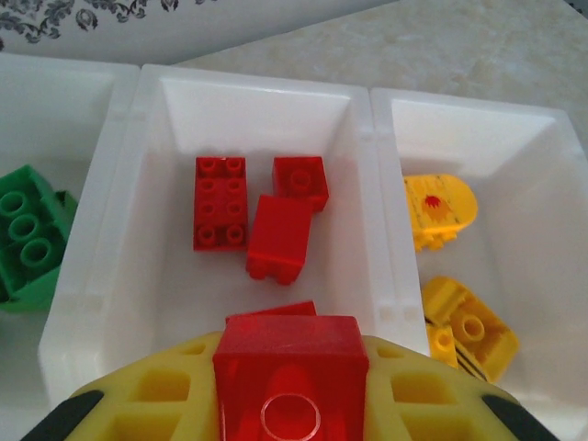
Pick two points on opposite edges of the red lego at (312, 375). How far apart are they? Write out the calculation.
Actual span ≈ 2.9 cm
Edge pixels: (215, 375), (366, 375)
Apparent span = 366 - 215 = 151 px
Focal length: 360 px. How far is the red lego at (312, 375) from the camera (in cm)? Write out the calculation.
Distance = focal length × actual span / apparent span = 360 × 2.9 / 151 = 6.9 cm
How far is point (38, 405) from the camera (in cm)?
18.2
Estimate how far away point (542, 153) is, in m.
0.214
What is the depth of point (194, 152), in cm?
23.5
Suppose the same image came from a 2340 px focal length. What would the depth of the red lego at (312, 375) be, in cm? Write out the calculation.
Distance = focal length × actual span / apparent span = 2340 × 2.9 / 151 = 44.9 cm
